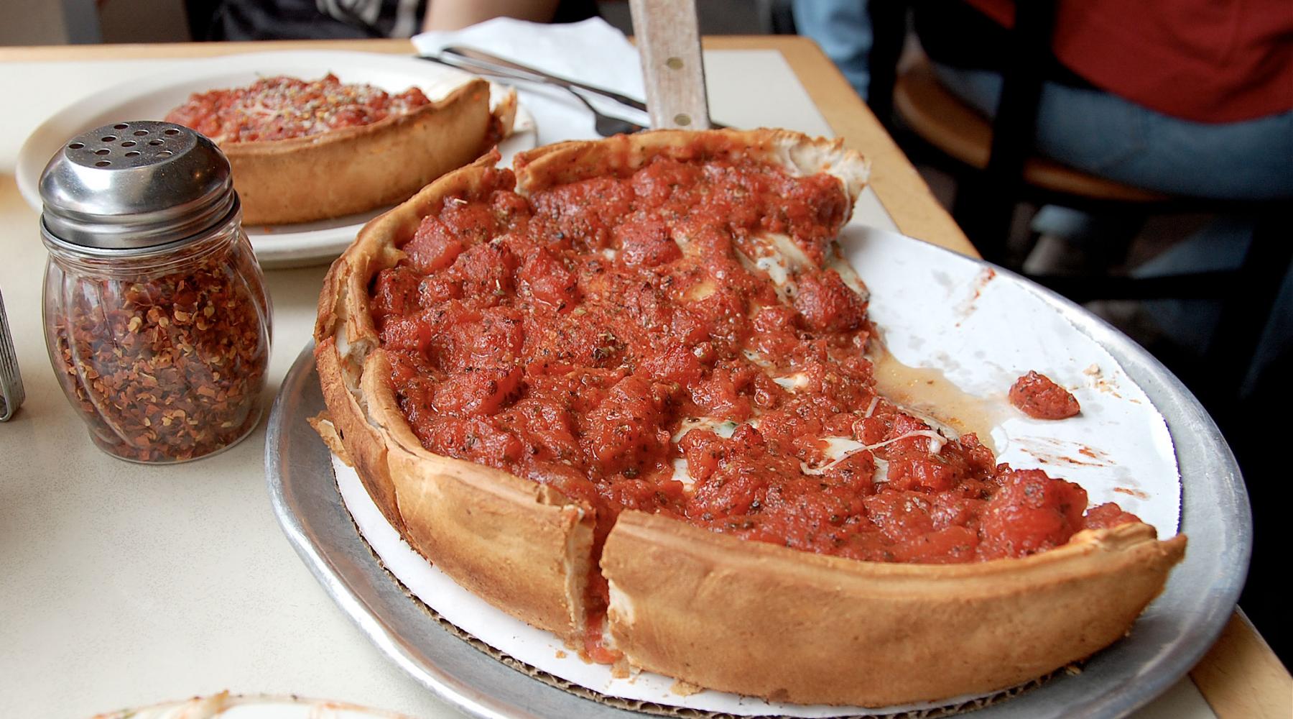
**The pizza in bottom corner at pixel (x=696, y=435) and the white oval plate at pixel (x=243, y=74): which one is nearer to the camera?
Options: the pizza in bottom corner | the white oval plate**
the pizza in bottom corner

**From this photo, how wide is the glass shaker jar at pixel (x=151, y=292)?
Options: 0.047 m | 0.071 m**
0.071 m

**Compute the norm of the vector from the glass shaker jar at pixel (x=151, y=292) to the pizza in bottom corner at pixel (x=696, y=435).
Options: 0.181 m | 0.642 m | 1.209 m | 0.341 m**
0.181 m

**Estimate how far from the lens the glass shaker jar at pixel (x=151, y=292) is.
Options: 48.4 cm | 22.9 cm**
48.4 cm

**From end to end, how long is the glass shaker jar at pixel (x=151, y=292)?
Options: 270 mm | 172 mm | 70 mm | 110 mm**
110 mm

